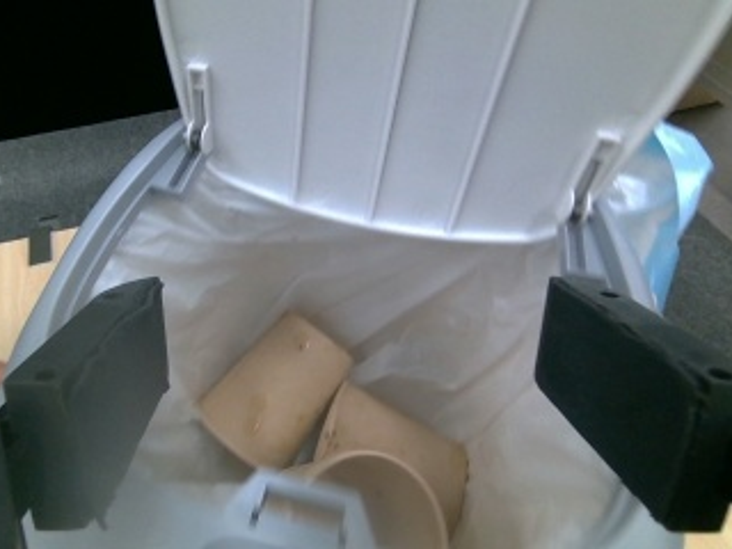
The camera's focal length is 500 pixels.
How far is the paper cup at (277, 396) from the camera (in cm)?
28.4
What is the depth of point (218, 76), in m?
0.185
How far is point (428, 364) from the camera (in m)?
0.287
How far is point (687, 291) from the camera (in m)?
1.290
